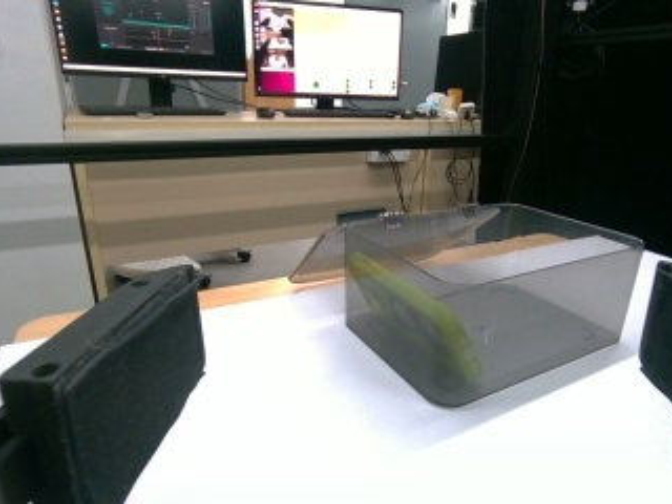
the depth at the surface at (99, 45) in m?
1.58
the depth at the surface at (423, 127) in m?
1.75
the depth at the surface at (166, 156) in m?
1.10
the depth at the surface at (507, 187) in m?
1.59
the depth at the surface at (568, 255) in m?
0.46
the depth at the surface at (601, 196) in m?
1.51
